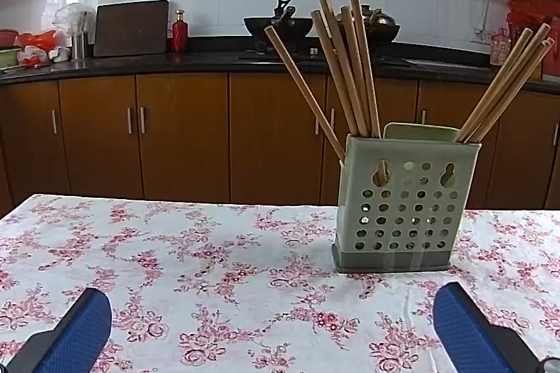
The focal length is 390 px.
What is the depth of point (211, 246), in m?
0.417
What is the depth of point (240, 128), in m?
1.509
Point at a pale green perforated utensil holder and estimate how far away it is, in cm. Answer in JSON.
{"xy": [401, 224], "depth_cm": 36.2}
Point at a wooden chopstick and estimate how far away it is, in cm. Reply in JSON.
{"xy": [317, 16], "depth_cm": 27.0}
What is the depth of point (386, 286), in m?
0.356
